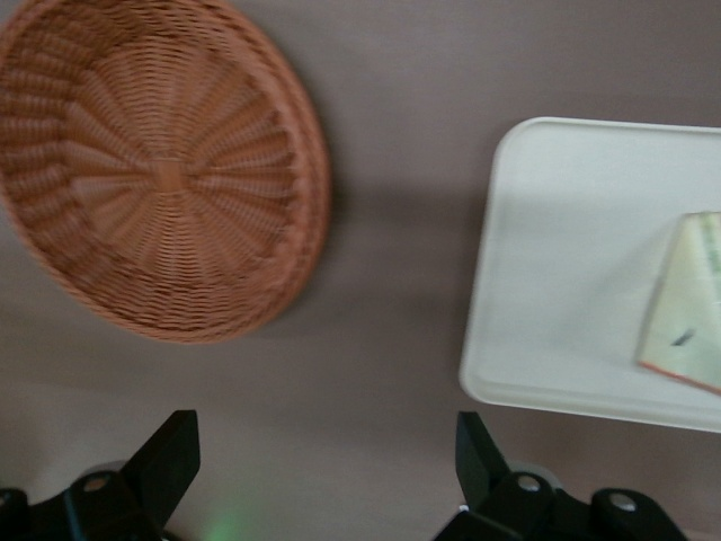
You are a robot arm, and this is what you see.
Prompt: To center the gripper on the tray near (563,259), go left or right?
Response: right

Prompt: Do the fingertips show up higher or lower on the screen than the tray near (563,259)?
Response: lower

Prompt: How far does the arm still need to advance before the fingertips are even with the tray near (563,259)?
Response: 22.2 cm

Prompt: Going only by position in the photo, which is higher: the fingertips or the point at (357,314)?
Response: the point at (357,314)

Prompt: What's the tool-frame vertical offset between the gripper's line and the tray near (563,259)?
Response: up: 3.0 cm

